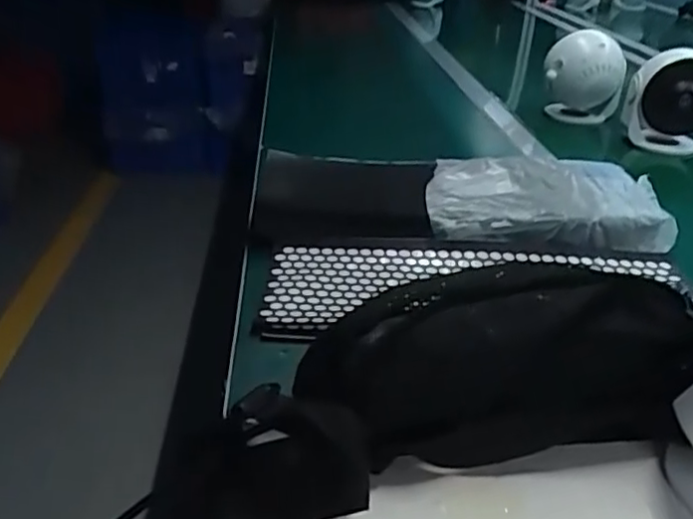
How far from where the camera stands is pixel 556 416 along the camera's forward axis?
37.4 centimetres

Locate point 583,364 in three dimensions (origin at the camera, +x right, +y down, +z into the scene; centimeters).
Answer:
(13.6, 6.0, 37.6)

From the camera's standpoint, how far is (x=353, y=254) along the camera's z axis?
571 millimetres

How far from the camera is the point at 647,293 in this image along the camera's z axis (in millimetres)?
388

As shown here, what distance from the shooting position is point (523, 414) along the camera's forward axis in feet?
1.22

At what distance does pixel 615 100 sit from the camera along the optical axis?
98.7 centimetres

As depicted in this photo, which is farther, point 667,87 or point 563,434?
point 667,87

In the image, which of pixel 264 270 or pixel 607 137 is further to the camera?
pixel 607 137

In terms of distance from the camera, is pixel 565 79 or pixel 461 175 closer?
pixel 461 175

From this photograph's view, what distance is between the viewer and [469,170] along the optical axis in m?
0.66

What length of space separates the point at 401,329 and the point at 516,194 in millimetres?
289

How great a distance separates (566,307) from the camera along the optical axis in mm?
383

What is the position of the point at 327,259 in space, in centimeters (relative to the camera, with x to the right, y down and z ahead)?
(-1.7, 0.0, 56.6)

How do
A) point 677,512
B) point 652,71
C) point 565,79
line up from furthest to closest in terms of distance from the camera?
point 565,79 > point 652,71 > point 677,512

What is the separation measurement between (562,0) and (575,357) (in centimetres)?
206.7

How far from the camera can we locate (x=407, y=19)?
2.06m

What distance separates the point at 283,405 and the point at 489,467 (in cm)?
12.5

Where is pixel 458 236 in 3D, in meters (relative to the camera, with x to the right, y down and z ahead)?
(0.099, -0.021, 0.577)

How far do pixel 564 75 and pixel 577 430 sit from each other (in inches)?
28.60

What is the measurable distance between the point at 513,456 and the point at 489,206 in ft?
0.88

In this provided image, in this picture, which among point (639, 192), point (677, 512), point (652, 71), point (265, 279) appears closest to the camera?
point (677, 512)

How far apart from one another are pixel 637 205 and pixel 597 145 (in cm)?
46.0

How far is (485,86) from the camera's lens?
223.9 cm
